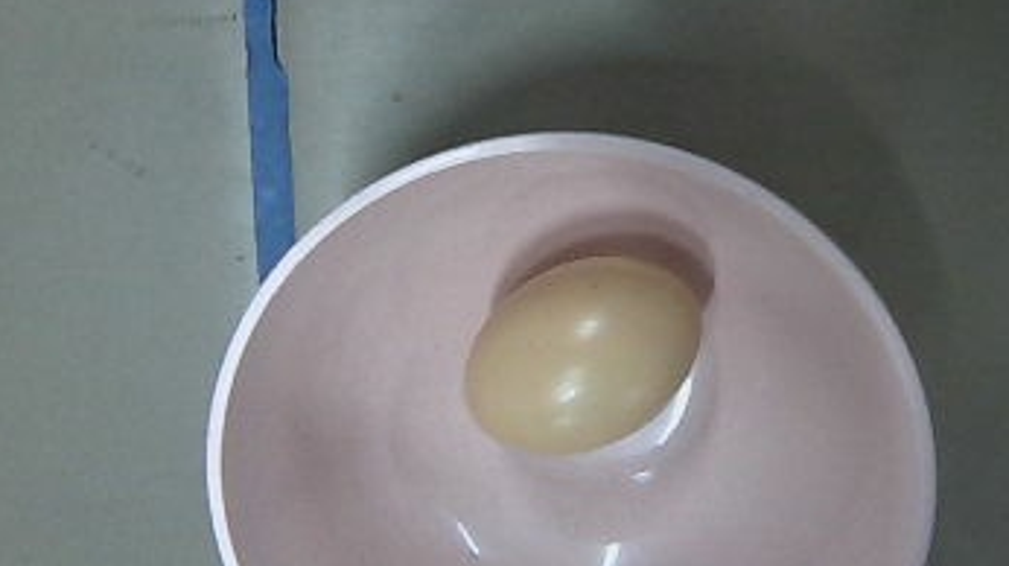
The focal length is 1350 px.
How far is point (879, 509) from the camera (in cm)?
29.6
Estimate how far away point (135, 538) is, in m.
0.357
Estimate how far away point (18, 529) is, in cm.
35.7
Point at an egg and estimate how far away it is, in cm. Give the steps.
Pixel: (587, 348)
Edge pixels: (470, 355), (695, 355)
Size in pixels = 695 − 470 = 225 px
True size ≈ 5.1 cm
Depth = focal length × true size ÷ size in pixels = 1350 × 5.1 ÷ 225 = 30.6 cm
